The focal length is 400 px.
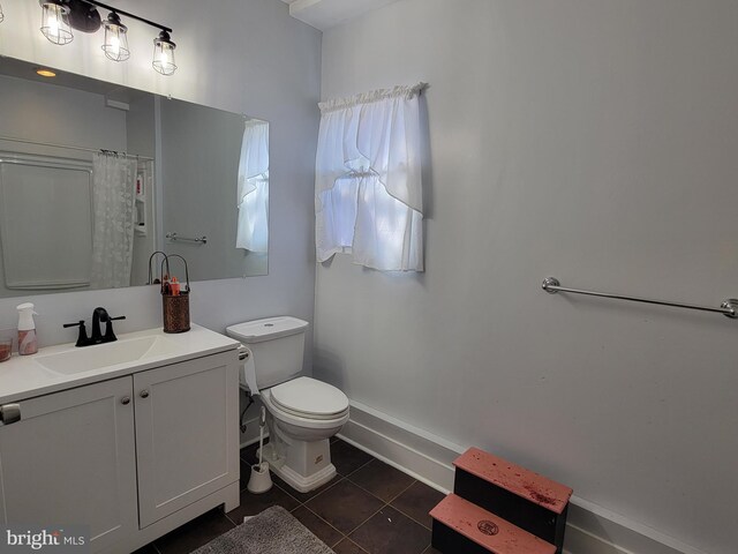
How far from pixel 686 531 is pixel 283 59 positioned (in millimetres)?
2836

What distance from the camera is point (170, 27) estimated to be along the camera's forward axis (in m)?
1.82

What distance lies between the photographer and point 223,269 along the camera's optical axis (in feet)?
7.04

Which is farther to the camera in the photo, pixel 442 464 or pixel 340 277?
pixel 340 277

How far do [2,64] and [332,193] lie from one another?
1481mm

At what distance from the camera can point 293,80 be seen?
236 cm

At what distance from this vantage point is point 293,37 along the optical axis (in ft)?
7.63

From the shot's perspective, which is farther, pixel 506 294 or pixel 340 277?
pixel 340 277

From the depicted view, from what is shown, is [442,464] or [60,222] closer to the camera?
[60,222]

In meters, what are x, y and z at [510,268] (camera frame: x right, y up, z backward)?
(0.63, 0.04, -1.77)

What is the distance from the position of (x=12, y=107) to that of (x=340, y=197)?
146 centimetres

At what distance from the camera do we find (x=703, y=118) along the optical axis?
1.30 m

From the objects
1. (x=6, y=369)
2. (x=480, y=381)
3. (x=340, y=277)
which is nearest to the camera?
(x=6, y=369)

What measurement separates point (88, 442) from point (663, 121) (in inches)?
88.5

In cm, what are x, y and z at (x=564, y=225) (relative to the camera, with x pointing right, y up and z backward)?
(79, 21, -161)

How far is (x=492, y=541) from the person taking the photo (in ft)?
4.93

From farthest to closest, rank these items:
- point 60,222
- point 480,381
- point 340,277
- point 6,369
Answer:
point 340,277
point 480,381
point 60,222
point 6,369

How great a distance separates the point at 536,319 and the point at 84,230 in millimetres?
1932

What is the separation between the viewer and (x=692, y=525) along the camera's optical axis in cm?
140

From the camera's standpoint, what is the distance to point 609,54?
1467mm

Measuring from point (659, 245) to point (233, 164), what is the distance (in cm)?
198

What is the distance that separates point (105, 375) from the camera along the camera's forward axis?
134cm

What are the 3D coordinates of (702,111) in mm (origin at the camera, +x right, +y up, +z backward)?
(1098, 544, -1306)
